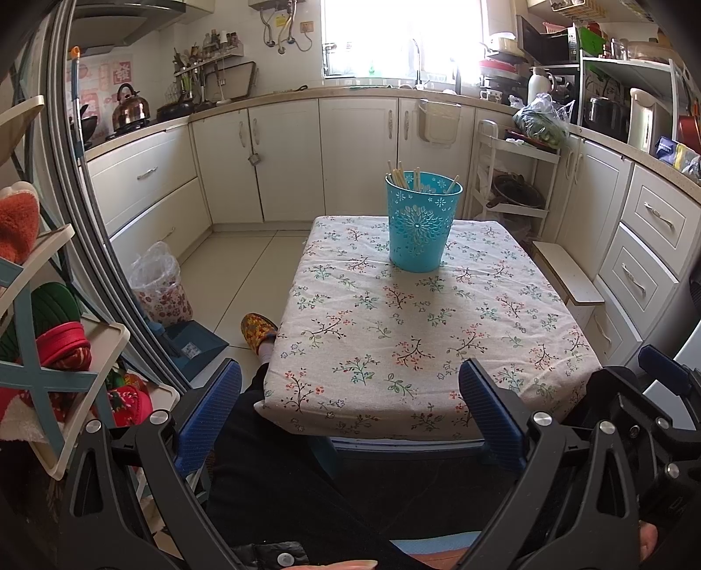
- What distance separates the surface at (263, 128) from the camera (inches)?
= 45.1
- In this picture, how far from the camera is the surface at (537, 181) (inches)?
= 41.8
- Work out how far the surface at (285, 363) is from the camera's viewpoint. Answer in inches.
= 13.1
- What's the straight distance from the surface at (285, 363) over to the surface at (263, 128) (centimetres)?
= 125.2
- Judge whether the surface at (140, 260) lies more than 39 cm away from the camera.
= yes
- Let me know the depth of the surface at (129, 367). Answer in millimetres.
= 382
